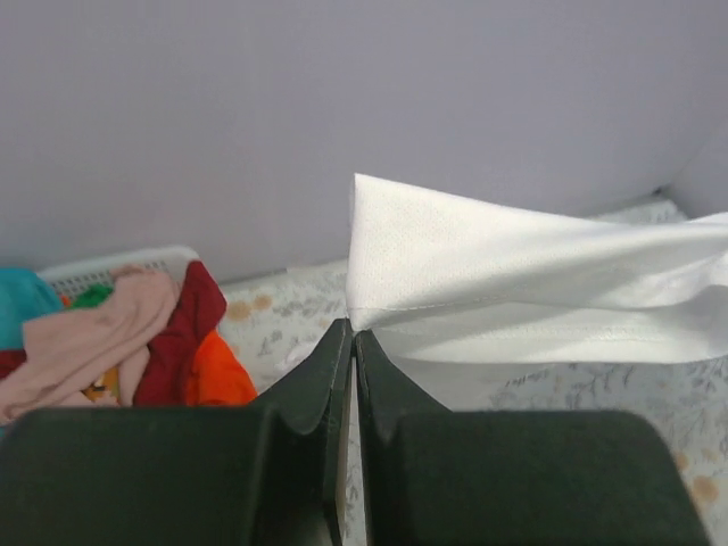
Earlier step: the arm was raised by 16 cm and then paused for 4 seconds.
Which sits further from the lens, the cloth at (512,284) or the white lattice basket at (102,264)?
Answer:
the white lattice basket
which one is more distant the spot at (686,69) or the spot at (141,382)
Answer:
the spot at (686,69)
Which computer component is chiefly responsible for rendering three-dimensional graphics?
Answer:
The graphics processing unit (GPU)
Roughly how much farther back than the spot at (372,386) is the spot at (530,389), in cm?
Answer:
roughly 54.5 centimeters
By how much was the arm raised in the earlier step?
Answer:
16 cm
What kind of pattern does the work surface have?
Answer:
Mottled, marble-like, with tan patches
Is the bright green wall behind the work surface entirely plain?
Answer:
It looks plain, but is grey, not green
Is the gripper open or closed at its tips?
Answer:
Closed
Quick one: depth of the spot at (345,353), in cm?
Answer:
roughly 11.2 centimeters
